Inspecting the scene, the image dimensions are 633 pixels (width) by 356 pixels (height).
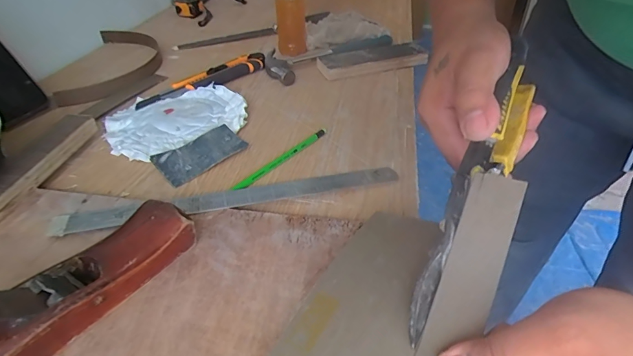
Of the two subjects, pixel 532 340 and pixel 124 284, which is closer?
pixel 532 340

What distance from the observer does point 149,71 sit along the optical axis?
24.74 inches

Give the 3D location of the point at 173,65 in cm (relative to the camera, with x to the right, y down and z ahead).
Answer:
(-24.8, -19.5, 67.1)

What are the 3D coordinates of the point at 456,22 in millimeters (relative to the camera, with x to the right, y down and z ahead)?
(105, -117, 290)

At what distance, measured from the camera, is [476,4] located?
0.959 ft

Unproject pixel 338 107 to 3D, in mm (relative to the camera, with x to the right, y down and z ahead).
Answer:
(30, -97, 532)

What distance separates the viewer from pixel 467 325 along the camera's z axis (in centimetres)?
20.8

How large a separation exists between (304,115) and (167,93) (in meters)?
0.20

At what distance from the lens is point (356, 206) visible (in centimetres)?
37.7

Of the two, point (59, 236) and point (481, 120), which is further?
point (59, 236)

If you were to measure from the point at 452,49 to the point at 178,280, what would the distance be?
0.876 ft

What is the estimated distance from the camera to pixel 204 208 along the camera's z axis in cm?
36.2

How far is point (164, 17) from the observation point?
34.96 inches

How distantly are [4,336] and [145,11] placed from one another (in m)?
0.79

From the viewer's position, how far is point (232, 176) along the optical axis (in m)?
0.42

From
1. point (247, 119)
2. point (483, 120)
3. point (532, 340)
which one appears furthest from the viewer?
point (247, 119)

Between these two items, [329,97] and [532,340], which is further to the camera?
[329,97]

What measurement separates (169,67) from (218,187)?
359 millimetres

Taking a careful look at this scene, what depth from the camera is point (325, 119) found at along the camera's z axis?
1.672 feet

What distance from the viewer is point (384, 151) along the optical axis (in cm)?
44.3

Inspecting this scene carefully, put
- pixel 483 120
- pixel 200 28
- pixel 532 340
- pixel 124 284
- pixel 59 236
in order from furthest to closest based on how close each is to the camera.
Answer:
pixel 200 28
pixel 59 236
pixel 124 284
pixel 483 120
pixel 532 340

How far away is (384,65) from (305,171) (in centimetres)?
28.5

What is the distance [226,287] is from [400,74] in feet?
1.47
